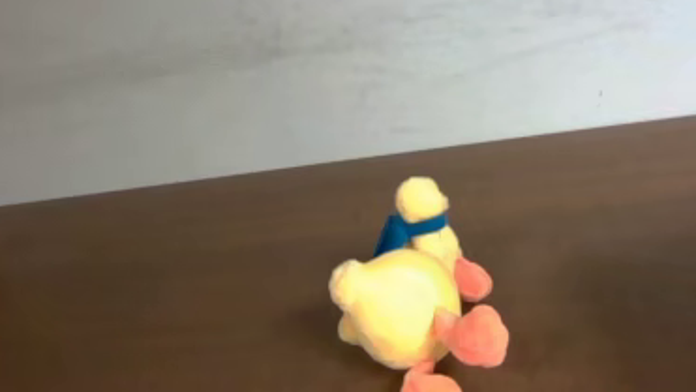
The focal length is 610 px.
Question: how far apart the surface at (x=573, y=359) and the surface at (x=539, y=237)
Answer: 131 mm

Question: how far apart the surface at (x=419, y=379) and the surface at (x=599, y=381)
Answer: 94 mm

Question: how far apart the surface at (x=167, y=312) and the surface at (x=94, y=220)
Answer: 231 mm

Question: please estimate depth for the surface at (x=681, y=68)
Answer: 572 mm

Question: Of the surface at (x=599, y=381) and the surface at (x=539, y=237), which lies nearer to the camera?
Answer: the surface at (x=599, y=381)

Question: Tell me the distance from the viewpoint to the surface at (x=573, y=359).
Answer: 332 mm

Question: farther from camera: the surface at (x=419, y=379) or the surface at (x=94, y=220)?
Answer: the surface at (x=94, y=220)

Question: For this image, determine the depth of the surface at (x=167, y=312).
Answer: 448 mm

